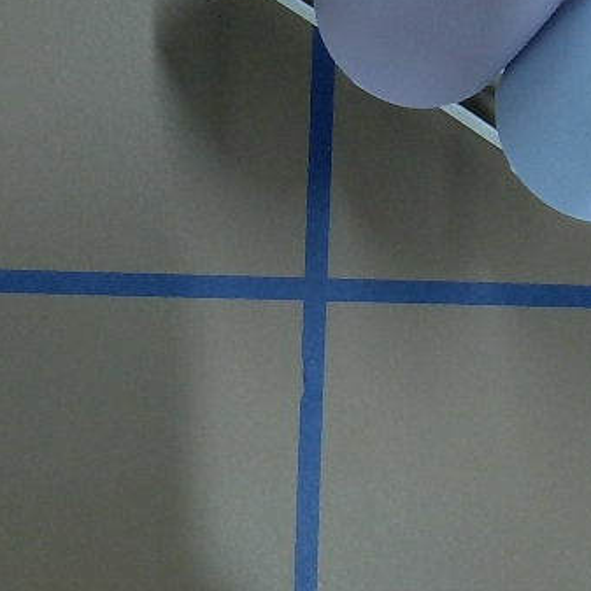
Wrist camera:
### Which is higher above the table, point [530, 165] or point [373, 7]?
Point [373, 7] is higher.

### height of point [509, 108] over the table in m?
It's 0.071 m up.

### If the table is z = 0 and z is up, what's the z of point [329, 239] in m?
Its height is 0.000 m.

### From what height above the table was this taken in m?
The camera is at 0.352 m.

